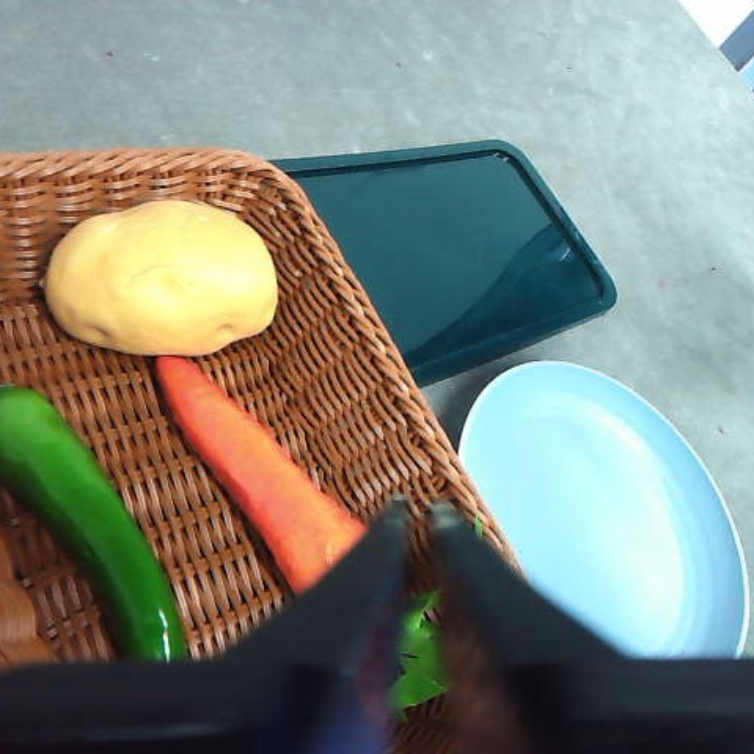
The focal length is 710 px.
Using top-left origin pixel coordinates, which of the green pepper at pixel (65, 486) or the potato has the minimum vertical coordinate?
The potato
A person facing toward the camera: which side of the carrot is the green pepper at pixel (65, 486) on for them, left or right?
Right
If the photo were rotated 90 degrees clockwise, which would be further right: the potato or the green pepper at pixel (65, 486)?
The potato
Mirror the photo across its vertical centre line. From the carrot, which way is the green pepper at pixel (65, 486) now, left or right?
Right
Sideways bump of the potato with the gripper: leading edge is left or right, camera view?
Left
